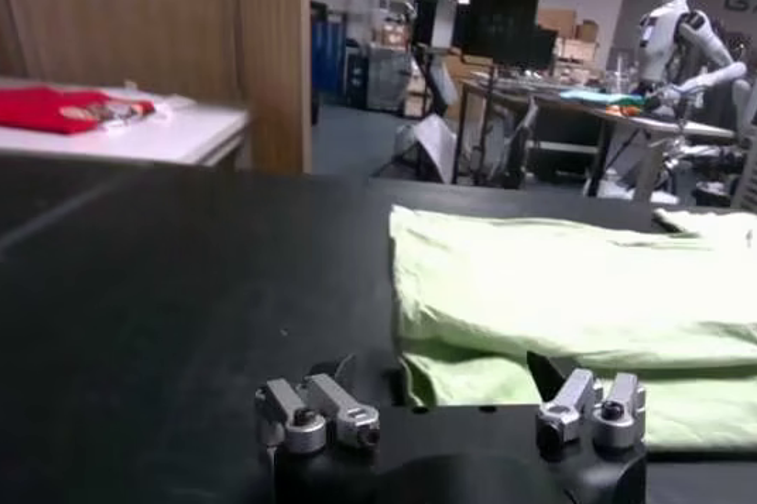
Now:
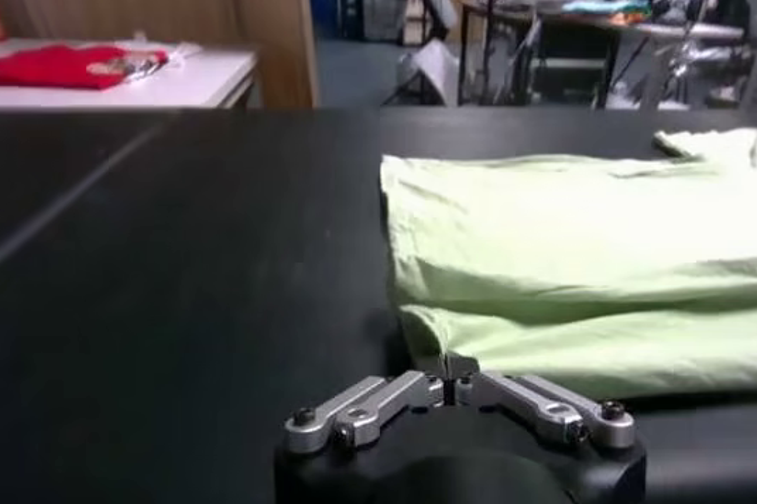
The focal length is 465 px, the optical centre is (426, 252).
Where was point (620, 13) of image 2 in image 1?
[616, 105]
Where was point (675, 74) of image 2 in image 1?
[667, 166]
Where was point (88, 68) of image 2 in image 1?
[62, 111]
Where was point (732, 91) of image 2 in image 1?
[720, 186]
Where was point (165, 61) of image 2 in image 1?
[151, 111]
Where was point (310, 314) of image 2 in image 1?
[237, 457]
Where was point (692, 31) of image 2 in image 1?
[686, 128]
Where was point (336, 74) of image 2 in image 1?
[336, 138]
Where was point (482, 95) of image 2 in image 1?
[477, 170]
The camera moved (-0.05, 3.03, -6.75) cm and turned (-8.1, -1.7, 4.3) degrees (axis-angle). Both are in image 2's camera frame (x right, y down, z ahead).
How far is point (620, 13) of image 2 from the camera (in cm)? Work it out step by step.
In image 1: (616, 105)
Lens distortion: small
With the camera's turn undone = (616, 105) rotated by (8.1, 1.7, -4.3) degrees = (629, 11)
Shift in x = 629 - 620 = 9 px, too small to triangulate
Depth by eye ~ 176.8 cm
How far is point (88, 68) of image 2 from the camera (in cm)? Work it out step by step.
In image 1: (62, 111)
Lens distortion: small
With the camera's turn undone = (62, 111) rotated by (8.1, 1.7, -4.3) degrees = (54, 69)
Shift in x = 54 - 88 = -34 px
Pixels from centre = 54 - 426 = -372 px
Depth = (focal length * move right - pixels from centre * move ahead) / shift = (465 * (-0.05) - (-372) * (-6.75)) / (-34) = (-23.25 - 2511) / (-34) = -2534.25 / (-34) = 74.5 cm
